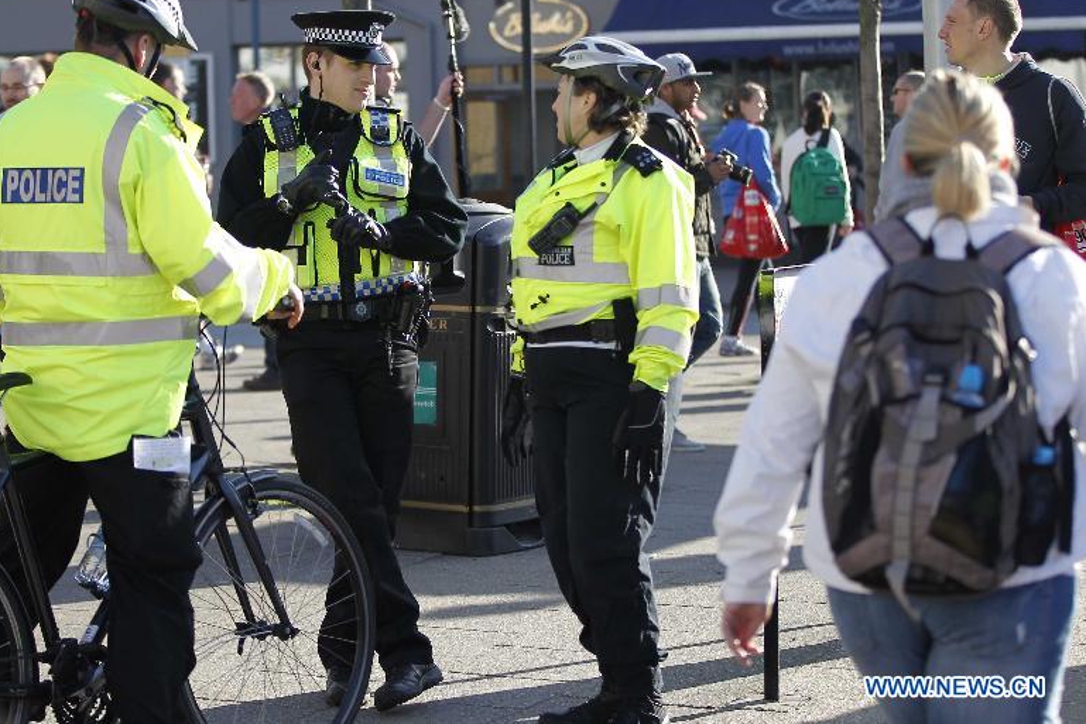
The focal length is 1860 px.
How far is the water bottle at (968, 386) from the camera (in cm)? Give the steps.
Edge pixels: (969, 363), (969, 408)
Actual size ≈ 6.6 cm
Apparent size = 408 − 363 = 45 px
Distance = focal length × actual size / apparent size = 1860 × 6.6 / 45 = 272.8 cm
